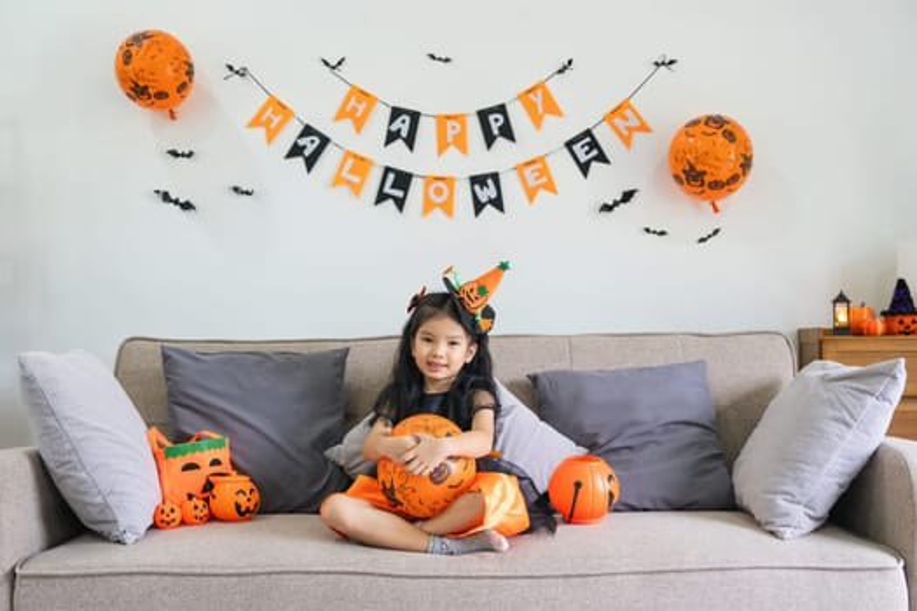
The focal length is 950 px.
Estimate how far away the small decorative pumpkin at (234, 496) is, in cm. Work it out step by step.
Endpoints: (208, 497), (260, 496)
True size ≈ 12.0 cm
Size in pixels = √((260 - 208)² + (497 - 496)²) = 52 px
Distance = focal length × true size / size in pixels = 950 × 12.0 / 52 = 219.2 cm
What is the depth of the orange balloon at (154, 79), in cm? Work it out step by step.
Endpoints: (116, 50), (192, 88)
True size ≈ 25.3 cm
Size in pixels = √((192 - 116)² + (88 - 50)²) = 85 px
Distance = focal length × true size / size in pixels = 950 × 25.3 / 85 = 282.8 cm
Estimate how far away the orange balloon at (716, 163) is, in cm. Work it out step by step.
Endpoints: (740, 124), (681, 189)
True size ≈ 26.6 cm
Size in pixels = √((740 - 681)² + (189 - 124)²) = 88 px
Distance = focal length × true size / size in pixels = 950 × 26.6 / 88 = 287.2 cm
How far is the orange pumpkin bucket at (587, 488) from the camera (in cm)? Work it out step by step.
Endpoints: (547, 489), (619, 489)
True size ≈ 16.1 cm
Size in pixels = 619 - 547 = 72 px
Distance = focal length × true size / size in pixels = 950 × 16.1 / 72 = 212.4 cm
